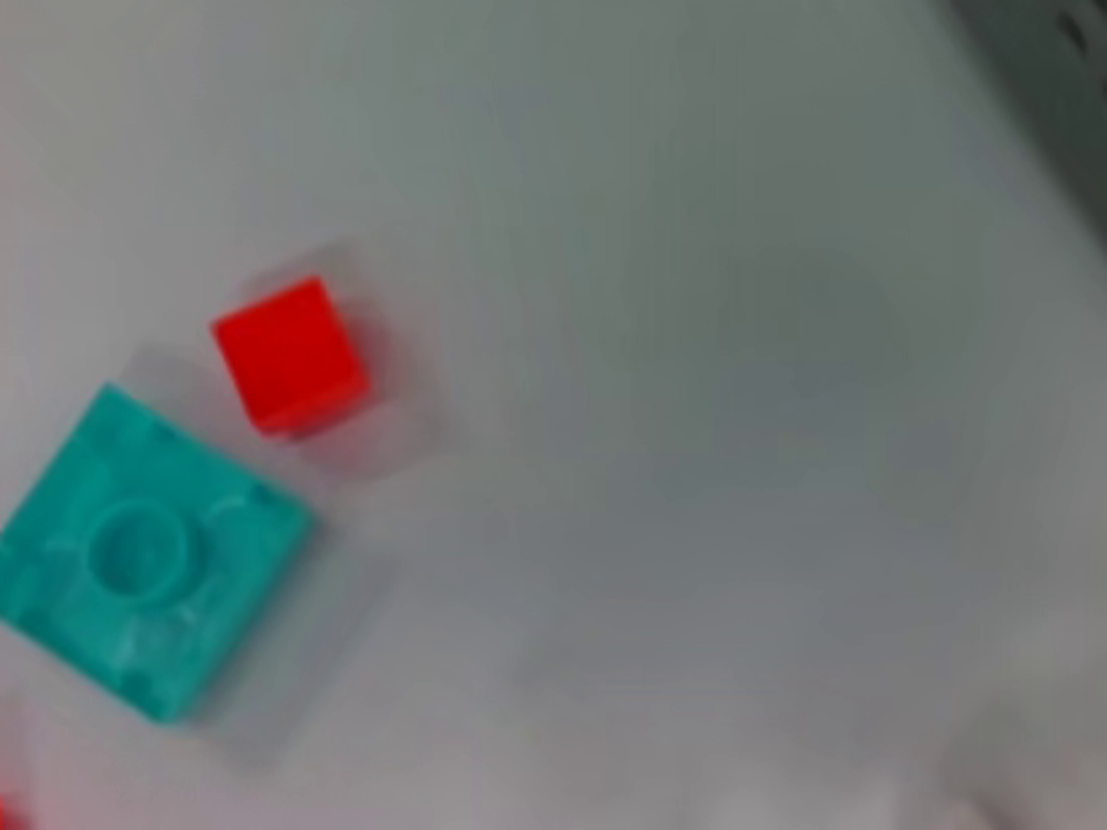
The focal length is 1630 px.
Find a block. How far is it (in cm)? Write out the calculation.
Pixel: (141, 559)
Opposite edges: (35, 485), (246, 624)
Size in pixels = √((246 − 35)² + (624 − 485)²) = 253 px
True size ≈ 3.3 cm
Distance from the camera = focal length × true size ÷ size in pixels = 1630 × 3.3 ÷ 253 = 21.3 cm
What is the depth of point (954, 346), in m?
0.224
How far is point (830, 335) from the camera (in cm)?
22.5
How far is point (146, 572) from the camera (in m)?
0.208
